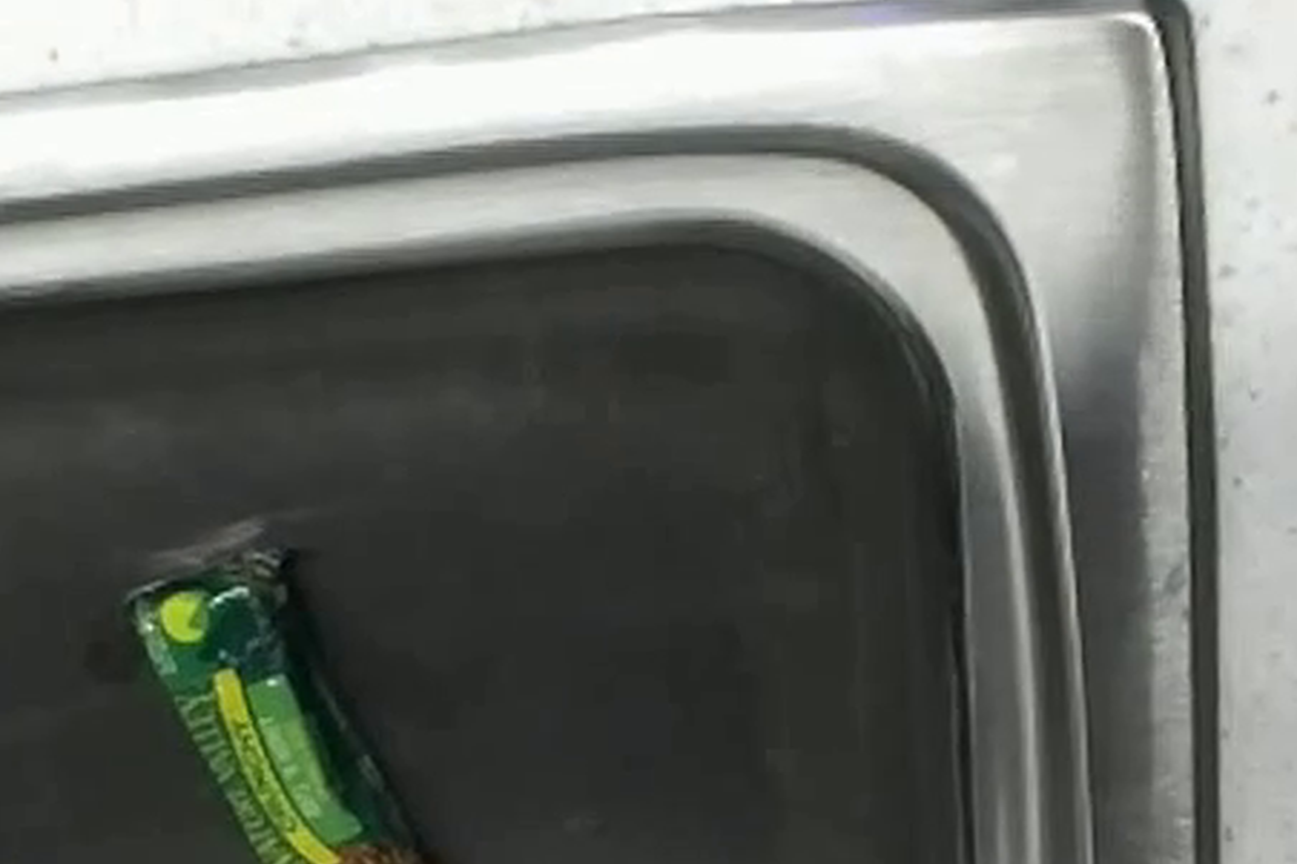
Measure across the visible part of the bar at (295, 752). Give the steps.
Real span: about 4.0 cm
Edge pixels: (216, 791), (343, 730)
Span in pixels = sqrt((343 - 216)^2 + (791 - 730)^2) = 141 px
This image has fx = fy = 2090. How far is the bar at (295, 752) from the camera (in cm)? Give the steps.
Distance = focal length * real span / span in pixels = 2090 * 4.0 / 141 = 59.3 cm
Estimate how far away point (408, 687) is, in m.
0.601
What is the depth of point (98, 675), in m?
0.614
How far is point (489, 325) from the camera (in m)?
0.559
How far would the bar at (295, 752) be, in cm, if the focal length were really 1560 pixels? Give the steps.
Distance = focal length * real span / span in pixels = 1560 * 4.0 / 141 = 44.3 cm
